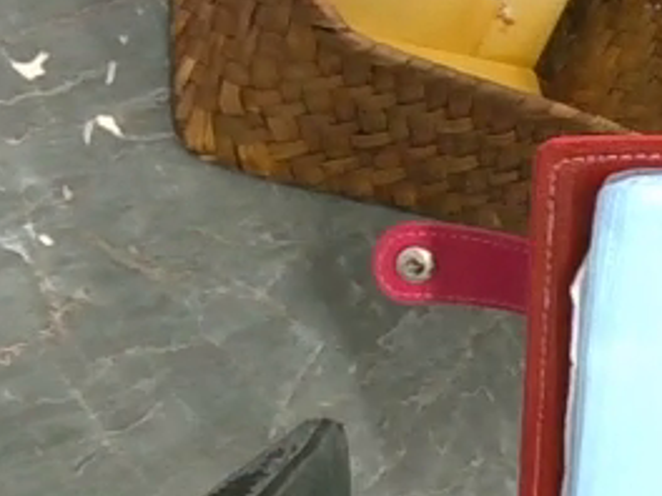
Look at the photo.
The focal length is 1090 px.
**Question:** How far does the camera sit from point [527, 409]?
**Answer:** 241 millimetres or so.

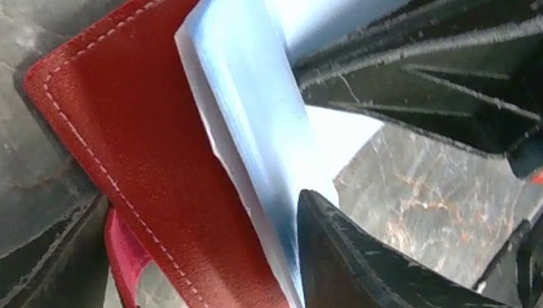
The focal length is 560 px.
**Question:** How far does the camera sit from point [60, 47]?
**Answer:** 133 millimetres or so.

